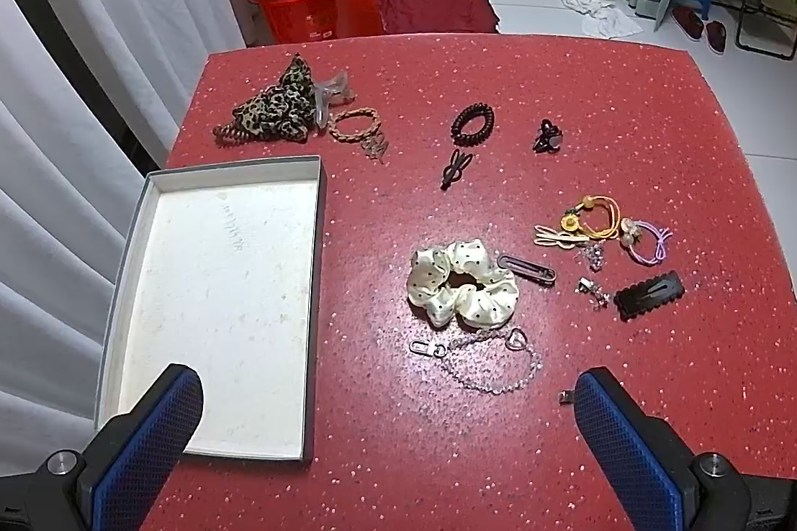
Which is further off, the cream dotted scrunchie near (487,306) or the white shallow tray near (219,273)?

The white shallow tray

Looking at the cream dotted scrunchie near (487,306), how wide is it?

0.067 meters

How far does the white shallow tray near (219,273) sit from the dark long clip near (458,162)?

0.273 meters

